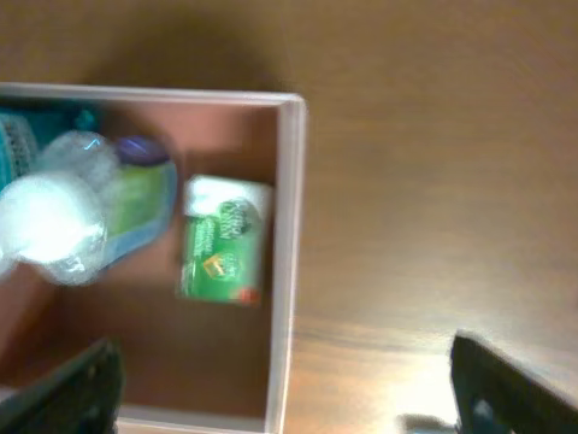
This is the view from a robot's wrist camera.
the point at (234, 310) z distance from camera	11.9 inches
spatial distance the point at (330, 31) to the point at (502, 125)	5.3 inches
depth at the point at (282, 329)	8.3 inches
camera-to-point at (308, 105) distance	10.9 inches
